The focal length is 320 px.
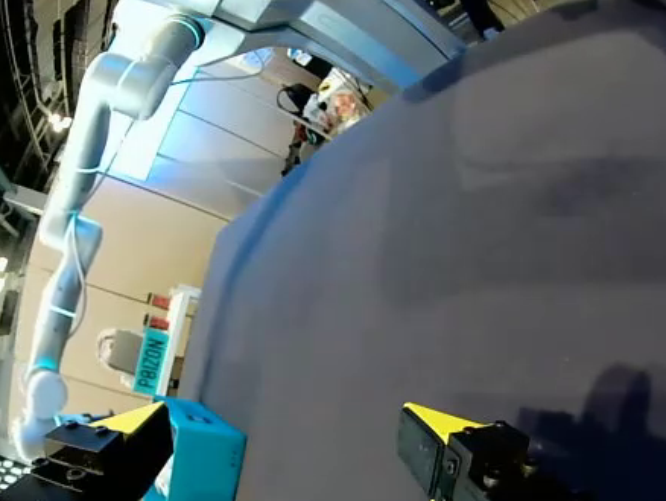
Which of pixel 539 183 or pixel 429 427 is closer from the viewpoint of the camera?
pixel 429 427

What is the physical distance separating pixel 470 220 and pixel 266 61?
311.6 cm

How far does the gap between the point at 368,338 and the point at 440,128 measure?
31.1 centimetres

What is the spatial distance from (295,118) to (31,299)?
2.48m

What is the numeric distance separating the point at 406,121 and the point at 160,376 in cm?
187.0

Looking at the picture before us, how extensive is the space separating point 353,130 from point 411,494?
625mm

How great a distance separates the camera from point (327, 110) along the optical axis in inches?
97.63

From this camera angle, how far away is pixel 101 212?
1896 millimetres

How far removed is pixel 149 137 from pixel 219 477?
2.07 meters

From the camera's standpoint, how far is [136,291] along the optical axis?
80.66 inches

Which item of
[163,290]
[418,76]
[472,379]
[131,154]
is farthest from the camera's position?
[163,290]

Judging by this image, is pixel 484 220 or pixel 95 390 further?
pixel 95 390

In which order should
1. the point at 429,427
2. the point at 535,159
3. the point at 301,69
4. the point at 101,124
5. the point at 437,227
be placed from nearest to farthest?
1. the point at 429,427
2. the point at 535,159
3. the point at 437,227
4. the point at 101,124
5. the point at 301,69

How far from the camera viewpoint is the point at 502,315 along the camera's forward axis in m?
0.27

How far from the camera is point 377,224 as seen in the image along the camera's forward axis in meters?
0.47

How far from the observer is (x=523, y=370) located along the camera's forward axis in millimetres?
229

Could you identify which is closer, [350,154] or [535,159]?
[535,159]

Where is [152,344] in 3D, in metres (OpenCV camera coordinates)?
(-1.063, 0.547, 1.633)

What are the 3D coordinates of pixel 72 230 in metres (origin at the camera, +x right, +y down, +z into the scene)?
(-0.557, -0.062, 0.529)

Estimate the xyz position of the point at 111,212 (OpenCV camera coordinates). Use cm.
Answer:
(-159.2, -32.6, 194.1)

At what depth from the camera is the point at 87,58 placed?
2.95m

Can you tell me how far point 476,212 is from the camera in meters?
0.34

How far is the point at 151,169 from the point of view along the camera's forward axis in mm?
2102
